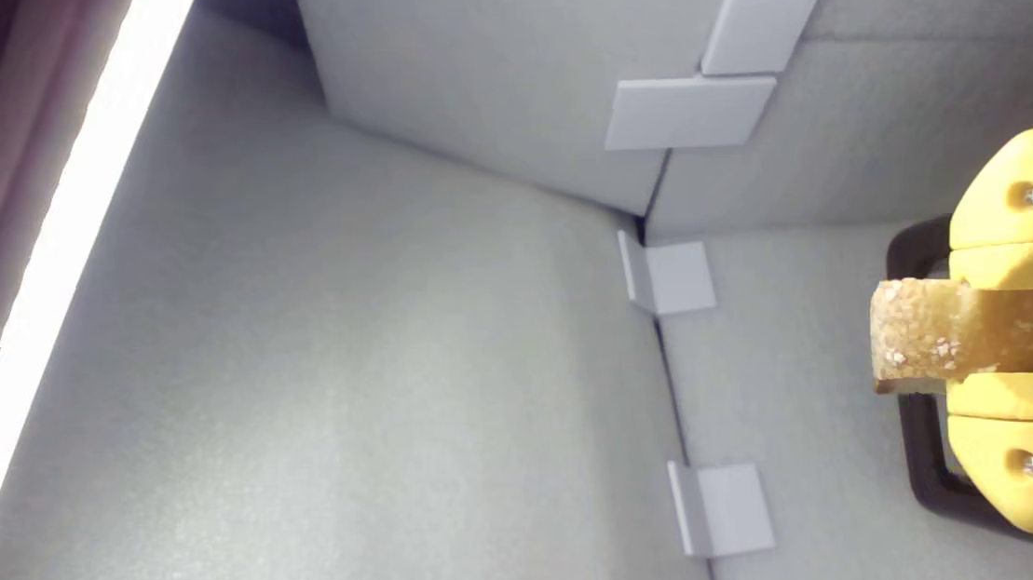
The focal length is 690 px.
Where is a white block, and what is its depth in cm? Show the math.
Position in the image: (676, 112)
Edges: (612, 115), (763, 109)
Size in the image = sqrt((763 - 612)**2 + (115 - 109)**2) = 151 px
Real size ~ 12.9 cm
Distance from the camera = focal length * real size / size in the image = 690 * 12.9 / 151 = 58.9 cm
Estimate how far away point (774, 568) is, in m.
0.612
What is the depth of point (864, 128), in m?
0.633
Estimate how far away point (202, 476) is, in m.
0.333
